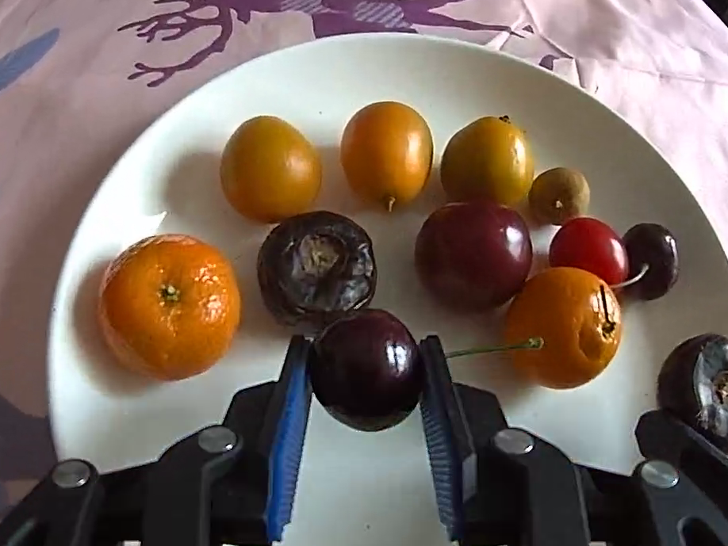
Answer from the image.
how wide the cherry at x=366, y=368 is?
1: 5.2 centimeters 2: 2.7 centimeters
2: 2.7 centimeters
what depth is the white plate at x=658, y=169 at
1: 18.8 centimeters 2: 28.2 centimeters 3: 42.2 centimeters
1: 18.8 centimeters
